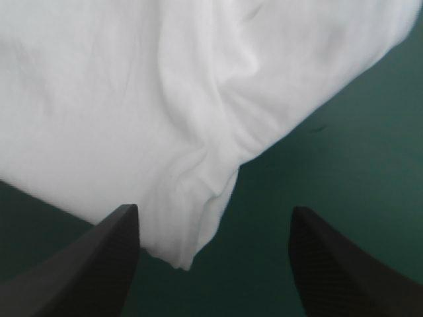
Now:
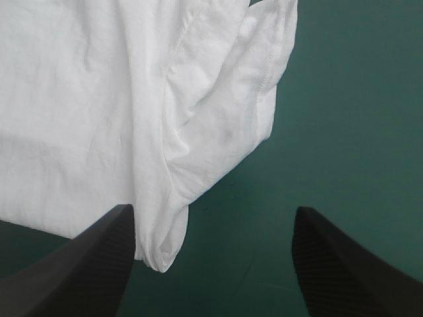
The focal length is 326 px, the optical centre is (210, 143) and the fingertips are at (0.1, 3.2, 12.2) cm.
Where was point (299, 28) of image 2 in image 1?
out of view
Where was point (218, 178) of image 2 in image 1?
[304, 118]
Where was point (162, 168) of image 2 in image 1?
[210, 95]
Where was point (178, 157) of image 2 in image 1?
[239, 77]
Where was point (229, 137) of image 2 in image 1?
[336, 39]
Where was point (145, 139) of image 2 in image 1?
[184, 38]
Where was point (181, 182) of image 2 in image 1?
[241, 122]
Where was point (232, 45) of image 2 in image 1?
out of view
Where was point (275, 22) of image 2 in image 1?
out of view
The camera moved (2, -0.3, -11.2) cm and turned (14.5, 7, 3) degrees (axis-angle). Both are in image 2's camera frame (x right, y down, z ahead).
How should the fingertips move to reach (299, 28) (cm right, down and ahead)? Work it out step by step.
Match in image 1: out of view, so can't triangulate
Depth ≈ 28.9 cm
Right of the camera = (x - centre x) * depth / focal length = (299 - 210) * 28.9 / 326 = 7.9 cm
Down from the camera = (y - centre y) * depth / focal length = (28 - 143) * 28.9 / 326 = -10.2 cm
From the fingertips = (right, down, depth) - fingertips = (7.9, -10.2, 28.9) - (0.1, 3.2, 12.2) = (7.8, -13.4, 16.7) cm
Between the fingers? no
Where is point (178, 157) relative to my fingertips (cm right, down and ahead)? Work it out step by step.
Match in image 1: (239, 77)
Lens distortion: small
Corrected for the turn = (239, 77) rotated by (-14.5, -7, -3) degrees = (197, 160)
Disparity in x = 197 - 178 = 19 px
Pixels from centre = 197 - 210 = -13 px
Depth = (focal length * move right - pixels from centre * move ahead) / disparity = (326 * 2 - (-13) * (-11.2)) / 19 = (652 - 145.6) / 19 = 506.4 / 19 = 26.7 cm
Right of the camera = (x - centre x) * depth / focal length = (178 - 210) * 26.7 / 326 = -2.6 cm
Down from the camera = (y - centre y) * depth / focal length = (157 - 143) * 26.7 / 326 = 1.1 cm
From the fingertips = (right, down, depth) - fingertips = (-2.6, 1.1, 26.7) - (0.1, 3.2, 12.2) = (-2.7, -2.1, 14.5) cm
Between the fingers? no
